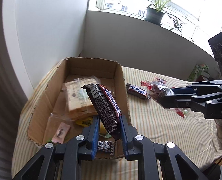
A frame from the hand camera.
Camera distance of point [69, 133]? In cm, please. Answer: 19.0 cm
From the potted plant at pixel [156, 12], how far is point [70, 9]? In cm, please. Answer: 59.8 cm
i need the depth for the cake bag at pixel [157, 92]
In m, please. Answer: 0.134 m
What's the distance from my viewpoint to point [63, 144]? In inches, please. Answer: 2.8 in
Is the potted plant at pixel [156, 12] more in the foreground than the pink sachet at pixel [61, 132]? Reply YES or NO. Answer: NO
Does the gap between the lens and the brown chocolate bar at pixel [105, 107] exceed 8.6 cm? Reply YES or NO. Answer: YES
